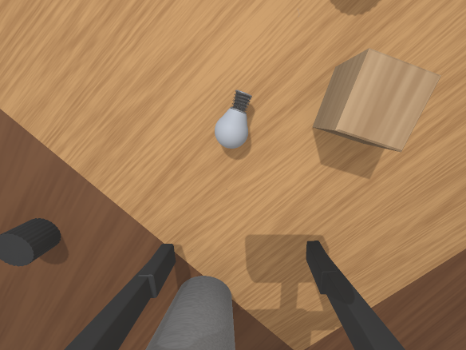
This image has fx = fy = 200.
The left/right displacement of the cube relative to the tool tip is 3 inches right.
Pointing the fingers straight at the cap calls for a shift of 6 inches left and 1 inch up.
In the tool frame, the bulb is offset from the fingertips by 0 inches left, 4 inches up and 0 inches back.
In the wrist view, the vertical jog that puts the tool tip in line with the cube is 4 inches up.
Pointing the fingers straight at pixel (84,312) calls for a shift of 6 inches left and 3 inches down.
